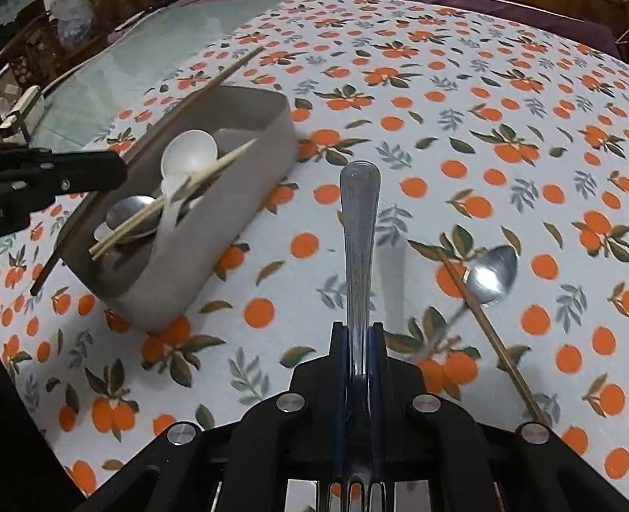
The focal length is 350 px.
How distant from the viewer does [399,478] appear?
0.219 ft

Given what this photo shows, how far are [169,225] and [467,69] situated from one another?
1.194 ft

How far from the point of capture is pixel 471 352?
18.5cm

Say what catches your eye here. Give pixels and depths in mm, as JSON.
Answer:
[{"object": "tray", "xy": [267, 160], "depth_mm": 257}]

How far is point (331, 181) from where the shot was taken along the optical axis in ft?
0.90

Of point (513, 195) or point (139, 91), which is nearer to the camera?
point (513, 195)

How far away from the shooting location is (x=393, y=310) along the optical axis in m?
0.21

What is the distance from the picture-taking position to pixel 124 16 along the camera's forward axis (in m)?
1.31

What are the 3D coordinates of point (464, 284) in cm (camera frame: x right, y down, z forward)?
(9.4, 1.8, 20.6)

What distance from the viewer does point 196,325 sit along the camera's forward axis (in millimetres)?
227

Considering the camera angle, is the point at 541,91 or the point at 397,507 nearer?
the point at 397,507

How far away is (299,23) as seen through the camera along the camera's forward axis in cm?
49.4

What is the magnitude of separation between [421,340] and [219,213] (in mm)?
154

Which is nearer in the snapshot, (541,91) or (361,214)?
(361,214)

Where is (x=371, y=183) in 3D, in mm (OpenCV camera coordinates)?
(26, -34, 159)

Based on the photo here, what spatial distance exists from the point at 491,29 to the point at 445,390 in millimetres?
531

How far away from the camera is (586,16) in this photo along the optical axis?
0.65 meters

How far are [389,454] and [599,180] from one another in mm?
307
